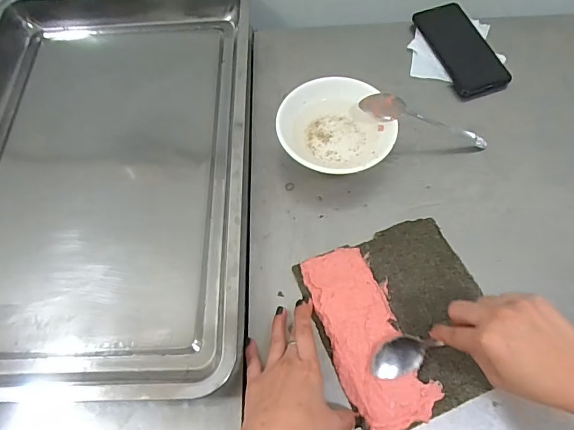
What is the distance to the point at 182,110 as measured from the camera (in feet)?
1.96

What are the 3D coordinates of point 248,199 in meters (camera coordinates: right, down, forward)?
(-0.049, -0.019, 0.527)

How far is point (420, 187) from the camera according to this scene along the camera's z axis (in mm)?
524

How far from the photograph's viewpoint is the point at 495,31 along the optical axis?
24.59 inches

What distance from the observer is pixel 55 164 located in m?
0.56

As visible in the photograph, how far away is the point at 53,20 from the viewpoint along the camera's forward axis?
696 millimetres

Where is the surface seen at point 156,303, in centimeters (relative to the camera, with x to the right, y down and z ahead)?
(-14.7, 10.0, 47.5)

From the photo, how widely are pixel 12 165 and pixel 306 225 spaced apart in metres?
0.39

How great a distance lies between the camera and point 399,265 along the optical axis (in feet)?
1.56

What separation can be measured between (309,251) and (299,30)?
1.284ft

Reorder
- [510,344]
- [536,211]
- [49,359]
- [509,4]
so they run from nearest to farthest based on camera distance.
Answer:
[510,344] → [49,359] → [536,211] → [509,4]

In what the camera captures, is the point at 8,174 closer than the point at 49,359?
No

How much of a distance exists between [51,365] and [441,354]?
40.8cm

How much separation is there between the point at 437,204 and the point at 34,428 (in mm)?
503

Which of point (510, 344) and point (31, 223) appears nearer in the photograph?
point (510, 344)

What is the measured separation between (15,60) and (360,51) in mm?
517

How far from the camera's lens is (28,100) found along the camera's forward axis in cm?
60.1

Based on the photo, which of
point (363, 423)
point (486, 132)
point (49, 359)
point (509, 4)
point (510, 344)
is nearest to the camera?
point (510, 344)

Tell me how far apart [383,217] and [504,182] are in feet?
0.53

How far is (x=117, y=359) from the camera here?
0.45 meters

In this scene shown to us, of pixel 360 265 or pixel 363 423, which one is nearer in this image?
pixel 363 423

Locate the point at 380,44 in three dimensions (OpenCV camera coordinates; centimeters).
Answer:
(14.5, -26.5, 64.9)

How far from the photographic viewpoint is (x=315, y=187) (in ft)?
1.75
